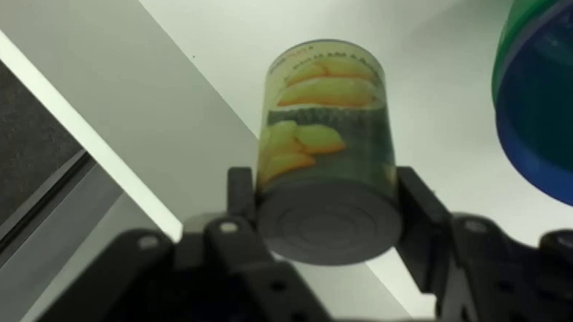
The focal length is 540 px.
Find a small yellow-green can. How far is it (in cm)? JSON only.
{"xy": [327, 170], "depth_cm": 14.5}
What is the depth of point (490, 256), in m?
0.109
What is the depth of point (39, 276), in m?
0.380
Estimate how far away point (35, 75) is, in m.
0.241
